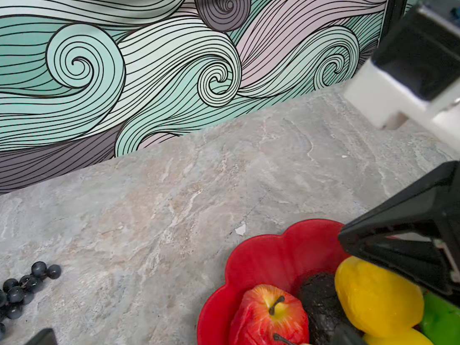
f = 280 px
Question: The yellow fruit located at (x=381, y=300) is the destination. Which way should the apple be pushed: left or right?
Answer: right

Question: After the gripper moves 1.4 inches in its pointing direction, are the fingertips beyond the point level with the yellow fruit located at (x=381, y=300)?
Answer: no

